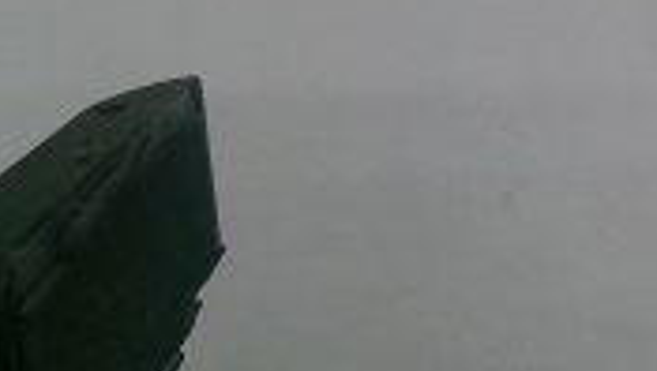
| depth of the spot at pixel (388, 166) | 16.9 cm |
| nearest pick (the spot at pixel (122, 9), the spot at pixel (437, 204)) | The spot at pixel (437, 204) |
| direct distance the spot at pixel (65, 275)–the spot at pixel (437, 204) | 10.3 cm |
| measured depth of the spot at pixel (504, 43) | 18.9 cm |
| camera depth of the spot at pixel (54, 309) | 6.9 cm |
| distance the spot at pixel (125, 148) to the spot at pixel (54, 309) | 1.7 cm |
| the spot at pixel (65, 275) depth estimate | 7.0 cm |
